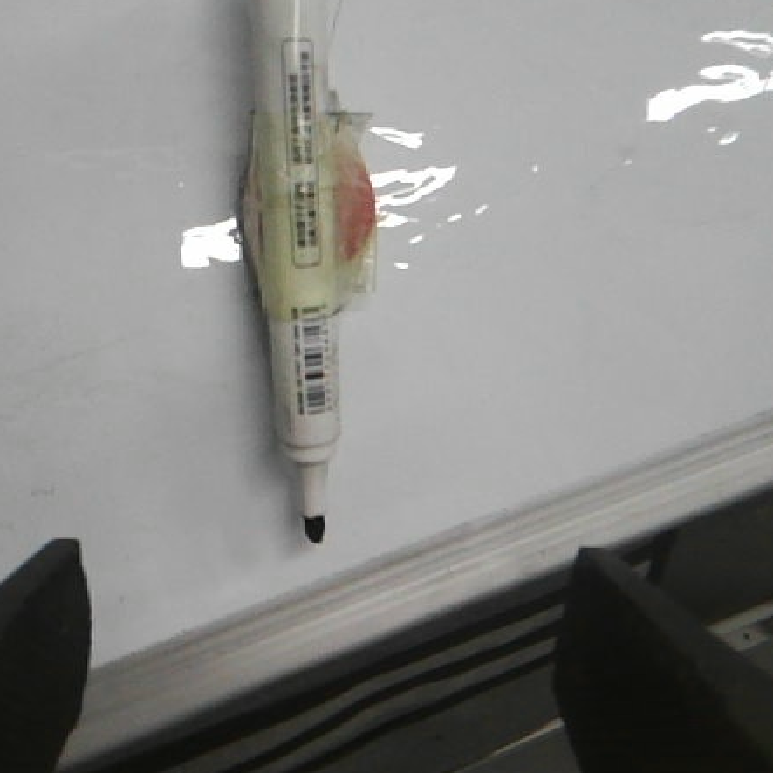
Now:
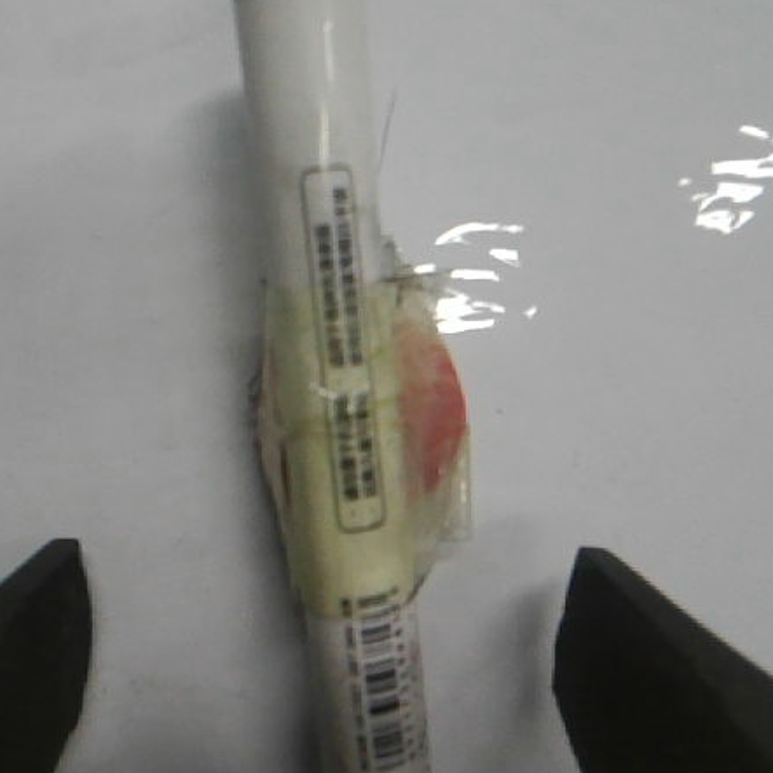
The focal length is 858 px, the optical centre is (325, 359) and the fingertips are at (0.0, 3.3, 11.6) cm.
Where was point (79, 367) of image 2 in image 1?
[126, 162]
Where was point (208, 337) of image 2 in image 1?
[213, 150]
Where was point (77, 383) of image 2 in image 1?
[124, 172]
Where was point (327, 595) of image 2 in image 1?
[284, 306]
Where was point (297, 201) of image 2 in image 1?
[278, 59]
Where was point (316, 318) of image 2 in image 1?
[286, 132]
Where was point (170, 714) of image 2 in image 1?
[178, 394]
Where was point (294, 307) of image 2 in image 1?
[272, 125]
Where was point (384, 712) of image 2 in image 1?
[314, 378]
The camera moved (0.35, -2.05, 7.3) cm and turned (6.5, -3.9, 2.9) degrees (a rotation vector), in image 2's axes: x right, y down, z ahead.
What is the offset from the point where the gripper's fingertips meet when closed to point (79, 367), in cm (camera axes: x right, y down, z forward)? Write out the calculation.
Same point in image 1: (126, 162)
Lens distortion: small
Without the rotation = (126, 162) rotated by (-6.5, 3.9, -2.9) degrees = (183, 273)
Shift in x = 183 − 79 = 104 px
Pixels from centre = 183 − 325 = -142 px
Depth = (focal length × move right − pixels from centre × move ahead) ÷ shift = (858 × 0.35 − (-142) × 7.3) ÷ 104 = (300.3 − (-1036.6)) ÷ 104 = 1336.9 ÷ 104 = 12.9 cm
Right of the camera = (x − centre x) × depth ÷ focal length = (79 − 325) × 12.9 ÷ 858 = -3.7 cm
Down from the camera = (y − centre y) × depth ÷ focal length = (367 − 359) × 12.9 ÷ 858 = 0.1 cm
Offset = (right, down, depth) − fingertips = (-3.7, 0.1, 12.9) − (0.0, 3.3, 11.6) = (-3.7, -3.2, 1.3) cm
Would closing now pinch that exact spot? no
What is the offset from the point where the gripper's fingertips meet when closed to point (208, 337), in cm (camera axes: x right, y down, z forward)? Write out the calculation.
Same point in image 1: (213, 150)
Lens distortion: small
Without the rotation = (213, 150) rotated by (-6.5, 3.9, -2.9) degrees = (266, 256)
Shift in y = 256 − 337 = -81 px
Pixels from centre = 256 − 359 = -103 px
Depth = (focal length × move down − pixels from centre × move ahead) ÷ shift = (858 × (-2.05) − (-103) × 7.3) ÷ (-81) = (-1758.9 − (-751.9)) ÷ (-81) = -1007 ÷ (-81) = 12.4 cm
Right of the camera = (x − centre x) × depth ÷ focal length = (208 − 325) × 12.4 ÷ 858 = -1.7 cm
Down from the camera = (y − centre y) × depth ÷ focal length = (337 − 359) × 12.4 ÷ 858 = -0.3 cm
Offset = (right, down, depth) − fingertips = (-1.7, -0.3, 12.4) − (0.0, 3.3, 11.6) = (-1.7, -3.6, 0.8) cm
Would closing now pinch that exact spot? no
